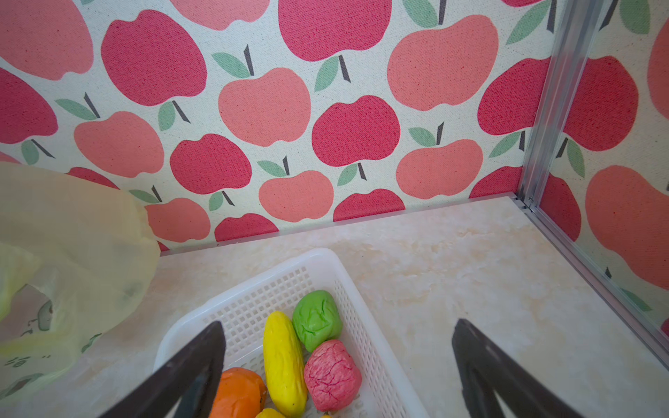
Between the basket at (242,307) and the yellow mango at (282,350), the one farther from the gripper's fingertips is the basket.
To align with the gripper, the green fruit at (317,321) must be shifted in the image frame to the right.
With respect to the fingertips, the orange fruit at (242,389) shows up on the left side of the frame.
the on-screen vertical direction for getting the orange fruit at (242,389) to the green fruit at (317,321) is up
